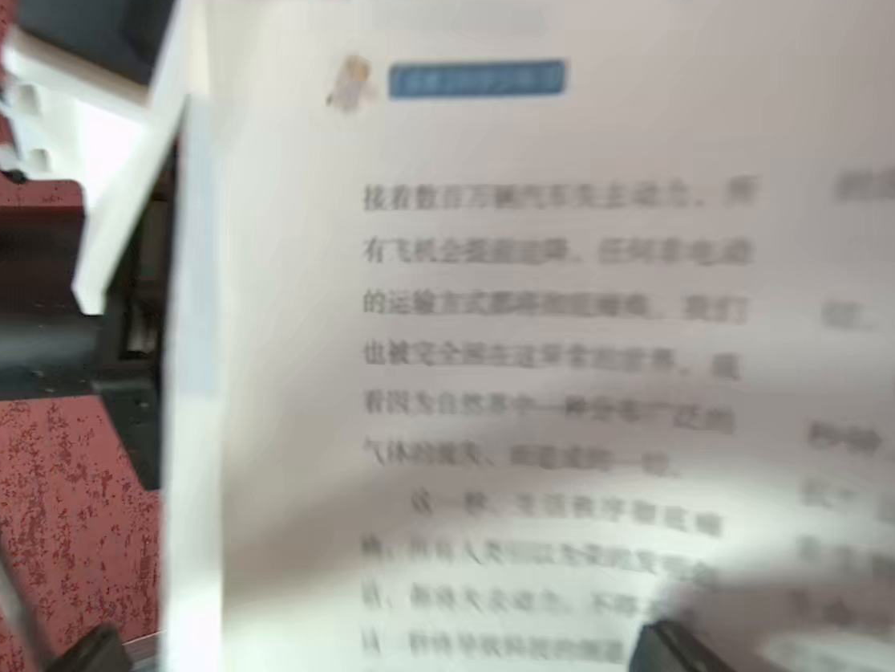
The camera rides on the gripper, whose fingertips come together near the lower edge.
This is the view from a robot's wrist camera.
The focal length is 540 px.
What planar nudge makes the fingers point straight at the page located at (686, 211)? You'd go 0.048 meters right and 0.068 meters up.
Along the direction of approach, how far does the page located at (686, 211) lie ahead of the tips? 0.023 meters ahead.
